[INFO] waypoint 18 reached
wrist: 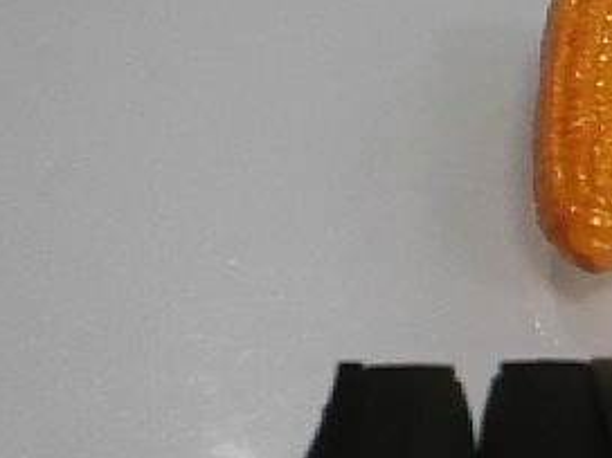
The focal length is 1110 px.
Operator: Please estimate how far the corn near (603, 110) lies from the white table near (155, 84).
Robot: The estimated distance from the white table near (155, 84) to the corn near (603, 110) is 16.2 centimetres.
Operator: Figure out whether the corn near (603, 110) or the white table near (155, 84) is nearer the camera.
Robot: Measured from the camera, the closer of the white table near (155, 84) and the corn near (603, 110) is the corn.
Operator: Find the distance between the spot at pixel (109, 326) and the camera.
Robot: From the viewpoint of this photo, the spot at pixel (109, 326) is 31.7 centimetres away.
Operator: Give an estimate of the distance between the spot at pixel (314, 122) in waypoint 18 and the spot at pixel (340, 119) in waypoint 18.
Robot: As the crow flies, the spot at pixel (314, 122) in waypoint 18 to the spot at pixel (340, 119) in waypoint 18 is 0.9 centimetres.
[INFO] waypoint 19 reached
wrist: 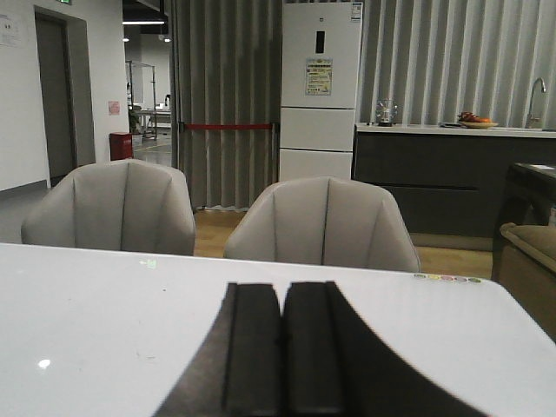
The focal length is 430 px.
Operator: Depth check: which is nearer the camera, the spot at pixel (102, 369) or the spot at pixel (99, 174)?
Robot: Between the spot at pixel (99, 174) and the spot at pixel (102, 369), the nearer to the camera turns out to be the spot at pixel (102, 369).
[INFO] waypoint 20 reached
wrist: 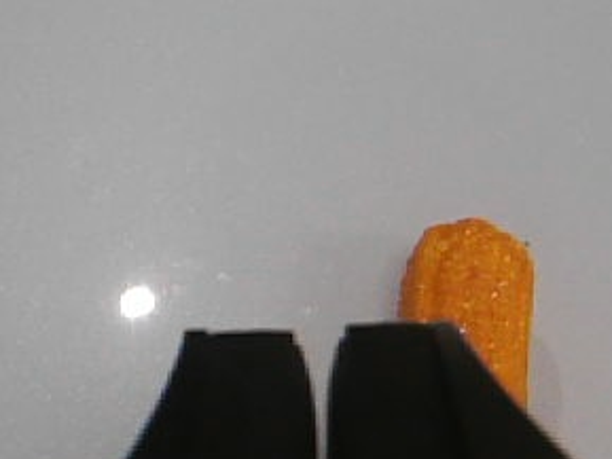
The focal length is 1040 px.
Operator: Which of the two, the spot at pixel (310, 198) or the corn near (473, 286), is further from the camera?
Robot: Looking at the spot at pixel (310, 198) and the corn near (473, 286), the one further back is the spot at pixel (310, 198).
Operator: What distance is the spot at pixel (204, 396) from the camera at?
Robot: From where the picture was taken, the spot at pixel (204, 396) is about 10.6 centimetres away.
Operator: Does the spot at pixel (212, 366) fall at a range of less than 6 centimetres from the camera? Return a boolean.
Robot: False
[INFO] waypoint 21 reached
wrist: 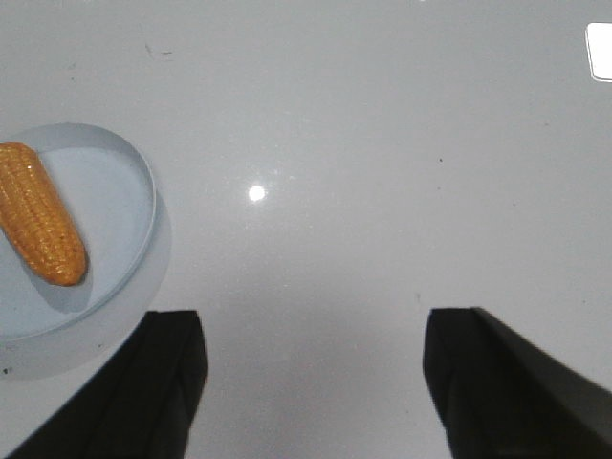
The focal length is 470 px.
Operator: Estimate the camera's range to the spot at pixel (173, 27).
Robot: Judging by eye, the spot at pixel (173, 27) is 47.1 centimetres from the camera.
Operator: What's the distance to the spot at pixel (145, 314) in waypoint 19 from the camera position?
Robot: From the lens, the spot at pixel (145, 314) in waypoint 19 is about 71.6 centimetres away.
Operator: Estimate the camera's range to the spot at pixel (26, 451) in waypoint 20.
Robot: The distance between the lens and the spot at pixel (26, 451) in waypoint 20 is 36.7 centimetres.
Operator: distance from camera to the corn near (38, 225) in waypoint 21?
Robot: Judging by eye, the corn near (38, 225) in waypoint 21 is 33.4 centimetres from the camera.
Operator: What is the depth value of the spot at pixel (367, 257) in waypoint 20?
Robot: The distance from the camera to the spot at pixel (367, 257) in waypoint 20 is 41.1 centimetres.
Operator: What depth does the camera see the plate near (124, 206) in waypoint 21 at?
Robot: The depth of the plate near (124, 206) in waypoint 21 is 37.7 centimetres.
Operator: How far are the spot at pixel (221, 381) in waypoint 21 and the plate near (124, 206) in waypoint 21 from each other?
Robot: Going straight from the spot at pixel (221, 381) in waypoint 21 to the plate near (124, 206) in waypoint 21 covers 16.1 centimetres.
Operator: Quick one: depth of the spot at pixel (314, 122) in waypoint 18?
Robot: The spot at pixel (314, 122) in waypoint 18 is at a depth of 37.8 centimetres.
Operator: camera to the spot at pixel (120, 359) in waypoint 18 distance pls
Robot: The spot at pixel (120, 359) in waypoint 18 lies at roughly 30.8 centimetres from the camera.
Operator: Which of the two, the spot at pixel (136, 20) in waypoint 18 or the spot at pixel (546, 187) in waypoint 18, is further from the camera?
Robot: Of the two, the spot at pixel (136, 20) in waypoint 18 and the spot at pixel (546, 187) in waypoint 18, the farther is the spot at pixel (136, 20) in waypoint 18.
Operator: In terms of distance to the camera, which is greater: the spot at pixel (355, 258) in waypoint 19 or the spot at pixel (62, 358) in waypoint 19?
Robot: Of the spot at pixel (355, 258) in waypoint 19 and the spot at pixel (62, 358) in waypoint 19, the one with the larger depth is the spot at pixel (355, 258) in waypoint 19.
